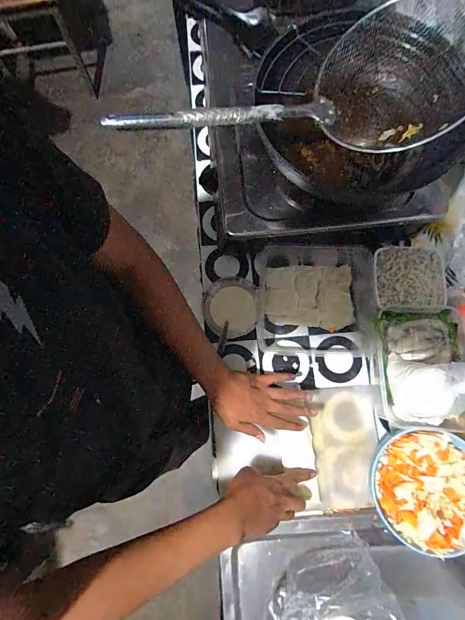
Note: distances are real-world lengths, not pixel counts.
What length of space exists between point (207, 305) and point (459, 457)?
1.559ft

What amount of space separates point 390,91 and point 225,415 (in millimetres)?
545

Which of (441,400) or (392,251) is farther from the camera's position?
(392,251)

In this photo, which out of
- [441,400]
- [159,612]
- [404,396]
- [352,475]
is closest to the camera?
[441,400]

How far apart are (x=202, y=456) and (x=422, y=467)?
947 mm

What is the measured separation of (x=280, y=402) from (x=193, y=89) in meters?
0.744

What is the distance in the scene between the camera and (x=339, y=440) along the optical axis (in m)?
0.561

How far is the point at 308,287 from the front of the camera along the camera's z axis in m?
0.605

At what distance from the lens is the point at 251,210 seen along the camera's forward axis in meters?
0.609

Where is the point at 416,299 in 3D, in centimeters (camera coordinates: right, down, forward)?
(32.1, -1.9, 55.1)

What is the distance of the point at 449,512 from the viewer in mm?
477

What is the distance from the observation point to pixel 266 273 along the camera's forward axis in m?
0.637

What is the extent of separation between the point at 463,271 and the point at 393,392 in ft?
0.986

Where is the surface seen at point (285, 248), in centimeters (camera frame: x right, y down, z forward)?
(10.2, -11.8, 61.1)

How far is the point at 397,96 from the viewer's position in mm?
451

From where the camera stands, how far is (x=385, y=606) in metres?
0.438

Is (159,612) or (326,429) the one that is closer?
(326,429)

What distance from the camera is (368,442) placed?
0.555 metres

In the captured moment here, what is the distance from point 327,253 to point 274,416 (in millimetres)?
313

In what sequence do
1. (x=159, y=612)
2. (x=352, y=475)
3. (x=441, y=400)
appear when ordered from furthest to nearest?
(x=159, y=612) → (x=352, y=475) → (x=441, y=400)

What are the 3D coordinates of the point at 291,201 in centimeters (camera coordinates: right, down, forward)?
(10.1, -18.7, 54.3)

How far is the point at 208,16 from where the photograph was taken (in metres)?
0.485

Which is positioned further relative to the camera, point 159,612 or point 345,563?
point 159,612
